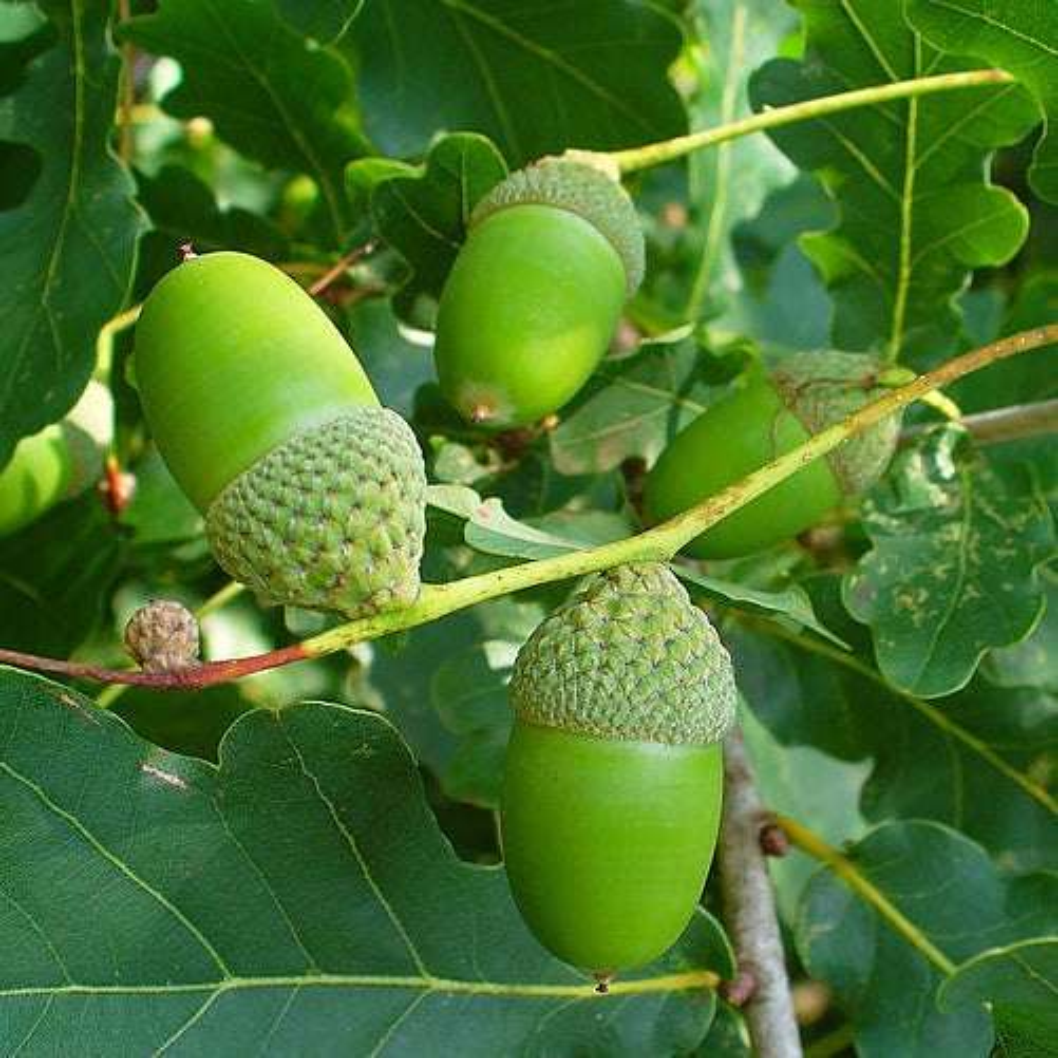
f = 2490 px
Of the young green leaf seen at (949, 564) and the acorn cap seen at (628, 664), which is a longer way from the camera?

The young green leaf.

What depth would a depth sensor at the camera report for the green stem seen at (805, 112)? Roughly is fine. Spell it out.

Twenty-two centimetres.

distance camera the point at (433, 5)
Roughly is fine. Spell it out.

Twenty-six centimetres.

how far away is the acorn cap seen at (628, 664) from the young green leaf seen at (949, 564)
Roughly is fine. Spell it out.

Six centimetres.

